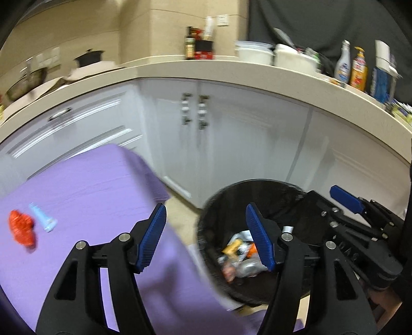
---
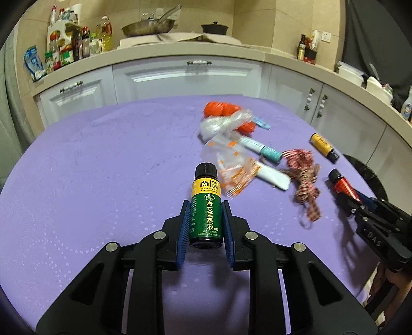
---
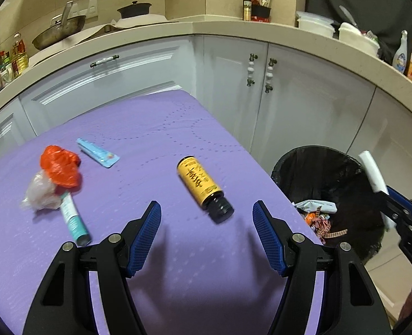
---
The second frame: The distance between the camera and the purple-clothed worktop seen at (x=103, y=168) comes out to 190 mm.
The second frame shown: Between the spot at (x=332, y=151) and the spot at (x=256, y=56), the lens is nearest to the spot at (x=332, y=151).
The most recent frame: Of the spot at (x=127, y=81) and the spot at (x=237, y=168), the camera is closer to the spot at (x=237, y=168).
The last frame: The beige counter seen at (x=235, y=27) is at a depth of 429 mm.
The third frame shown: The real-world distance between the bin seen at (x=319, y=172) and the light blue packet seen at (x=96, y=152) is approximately 452 mm.
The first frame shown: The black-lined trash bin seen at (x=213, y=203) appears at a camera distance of 309 mm.
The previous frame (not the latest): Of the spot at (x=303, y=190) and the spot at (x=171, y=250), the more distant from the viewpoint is the spot at (x=303, y=190).
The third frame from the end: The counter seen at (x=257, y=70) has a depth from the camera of 297 mm.
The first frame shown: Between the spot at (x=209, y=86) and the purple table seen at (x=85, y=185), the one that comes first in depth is the purple table seen at (x=85, y=185).
